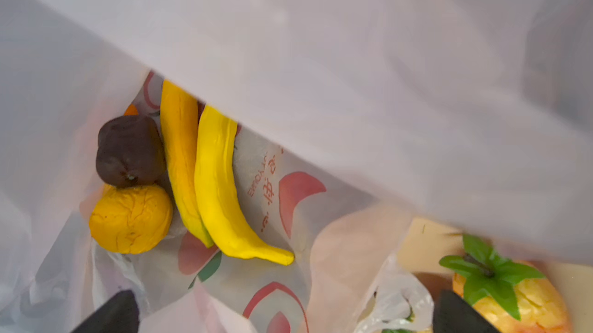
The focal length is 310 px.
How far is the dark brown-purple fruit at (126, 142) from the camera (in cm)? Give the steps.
Actual span ≈ 6.0 cm
Opposite edges: (123, 115), (133, 185)
Span in the image = √((133 - 123)² + (185 - 115)²) = 71 px
Depth = focal length · actual span / span in the image = 310 · 6.0 / 71 = 26.2 cm
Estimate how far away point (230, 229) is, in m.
0.253
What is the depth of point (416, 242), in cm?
21.4
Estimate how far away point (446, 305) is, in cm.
8.8
